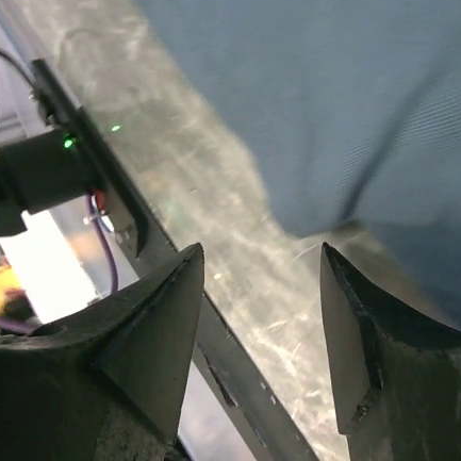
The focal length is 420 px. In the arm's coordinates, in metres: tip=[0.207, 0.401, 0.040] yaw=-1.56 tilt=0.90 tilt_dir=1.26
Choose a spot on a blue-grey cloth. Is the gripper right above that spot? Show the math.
Blue-grey cloth: pixel (414, 94)
Going straight down, the gripper lands at: (314, 226)
Error right in the image ≈ 0.045 m
Error up in the image ≈ 0.071 m
Image right, in the arm's axes = (cos(yaw), sin(yaw)) = (cos(-1.56), sin(-1.56)) = (0.011, -1.000)
Image up, in the arm's axes = (-sin(yaw), cos(yaw)) = (1.000, 0.011)
Move = error right × image right + error up × image up = 0.045 × (0.011, -1.000) + 0.071 × (1.000, 0.011) = (0.071, -0.044) m
Goal = tip + move = (0.207, 0.401) + (0.071, -0.044) = (0.278, 0.357) m
Distance to move = √(0.071² + (-0.044)²) = 0.084 m
Lined up (within 0.02 m)? 0.084 ≥ 0.02, so no
